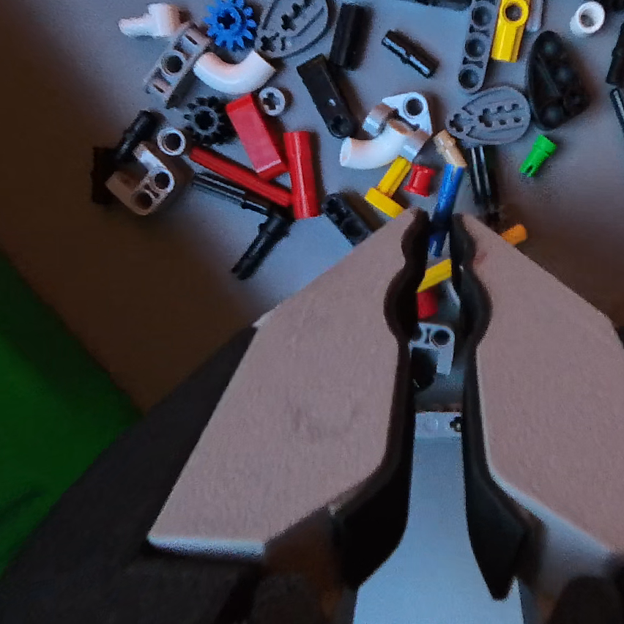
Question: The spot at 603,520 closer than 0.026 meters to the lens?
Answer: No

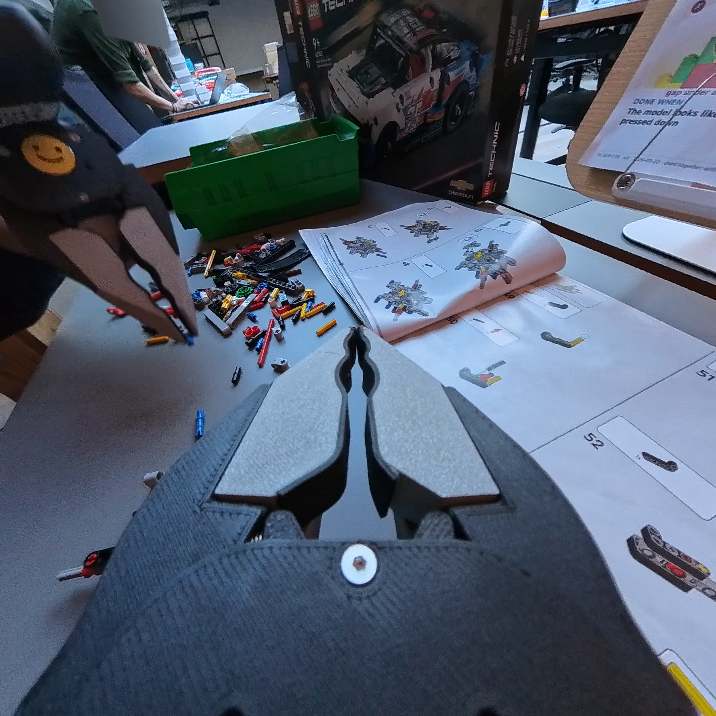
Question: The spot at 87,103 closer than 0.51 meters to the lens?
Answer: No

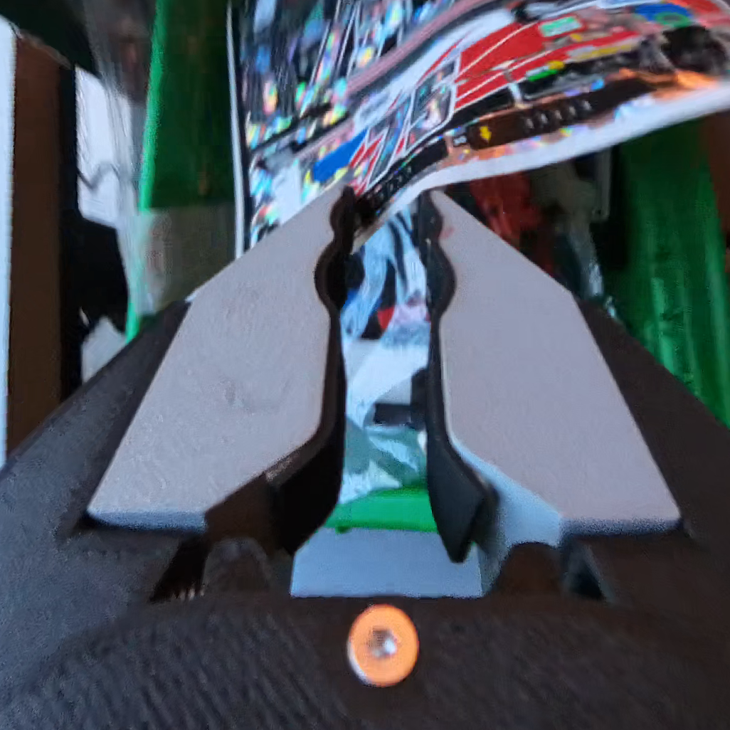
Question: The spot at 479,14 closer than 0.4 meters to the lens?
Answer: Yes

